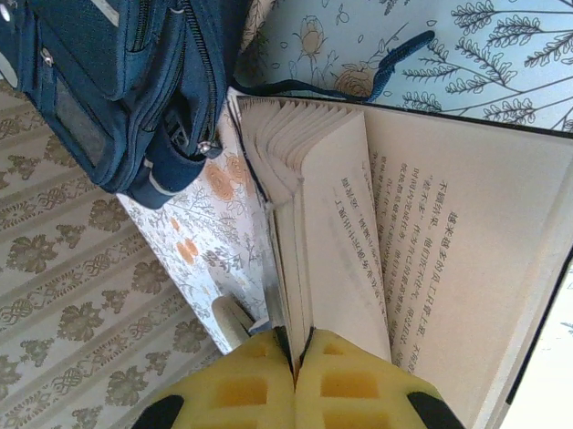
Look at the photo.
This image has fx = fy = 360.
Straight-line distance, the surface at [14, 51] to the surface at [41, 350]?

46.1cm

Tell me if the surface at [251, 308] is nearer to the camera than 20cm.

no

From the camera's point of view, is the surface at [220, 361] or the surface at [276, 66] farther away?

the surface at [276, 66]

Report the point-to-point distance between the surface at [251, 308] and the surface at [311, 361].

39.2cm

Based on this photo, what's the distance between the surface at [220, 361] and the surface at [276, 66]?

19.2cm

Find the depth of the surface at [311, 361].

7.4cm

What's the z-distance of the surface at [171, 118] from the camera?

27.6cm

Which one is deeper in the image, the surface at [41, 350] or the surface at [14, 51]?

the surface at [41, 350]

